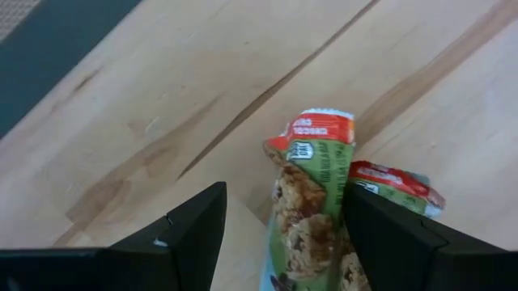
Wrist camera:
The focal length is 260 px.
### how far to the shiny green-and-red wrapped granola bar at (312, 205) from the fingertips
1.8 centimetres

